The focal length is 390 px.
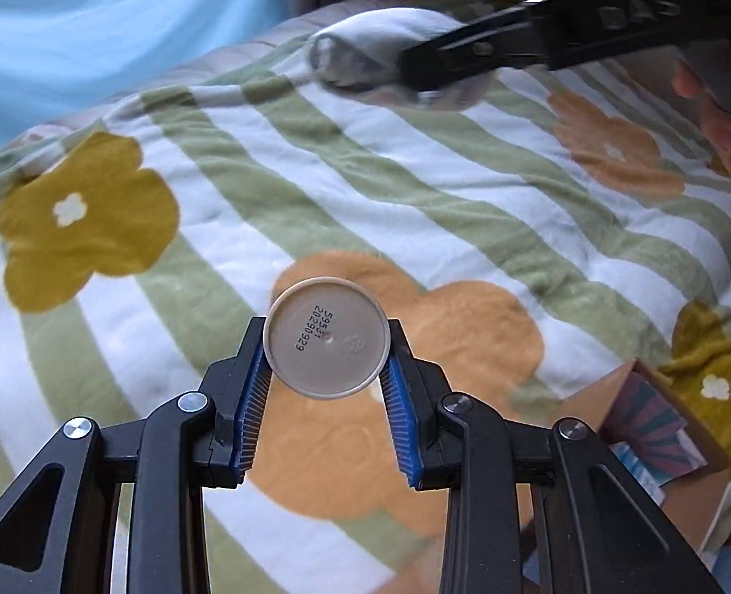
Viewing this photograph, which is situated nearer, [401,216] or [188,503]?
[188,503]

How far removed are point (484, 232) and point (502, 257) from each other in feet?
0.108

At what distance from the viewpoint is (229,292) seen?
1.133ft

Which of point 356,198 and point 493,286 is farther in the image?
point 356,198

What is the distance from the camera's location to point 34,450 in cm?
22.4

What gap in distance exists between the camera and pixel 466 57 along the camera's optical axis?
11.3 centimetres

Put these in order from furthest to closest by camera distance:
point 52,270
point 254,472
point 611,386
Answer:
point 52,270 → point 254,472 → point 611,386

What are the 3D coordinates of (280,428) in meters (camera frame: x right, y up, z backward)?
(-0.067, -0.110, -0.304)

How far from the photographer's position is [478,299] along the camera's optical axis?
365 mm

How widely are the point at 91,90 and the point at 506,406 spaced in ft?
3.151

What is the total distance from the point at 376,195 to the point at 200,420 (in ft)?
1.307

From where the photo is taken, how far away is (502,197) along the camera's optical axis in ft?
1.415

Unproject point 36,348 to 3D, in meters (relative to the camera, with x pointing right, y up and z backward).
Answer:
(-0.305, -0.065, -0.273)

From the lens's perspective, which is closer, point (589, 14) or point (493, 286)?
point (589, 14)

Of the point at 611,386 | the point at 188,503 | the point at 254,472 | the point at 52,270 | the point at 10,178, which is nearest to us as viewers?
the point at 188,503

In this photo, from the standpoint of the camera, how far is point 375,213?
41.4cm

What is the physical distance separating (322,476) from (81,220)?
0.380m

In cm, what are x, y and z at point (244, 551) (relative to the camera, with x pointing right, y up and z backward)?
(-8.5, -20.2, -24.7)

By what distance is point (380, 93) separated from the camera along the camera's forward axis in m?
0.137

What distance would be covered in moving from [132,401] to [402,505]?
233mm

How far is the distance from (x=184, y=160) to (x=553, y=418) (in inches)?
19.32

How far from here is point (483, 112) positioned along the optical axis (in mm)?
523

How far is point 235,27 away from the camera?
765 millimetres
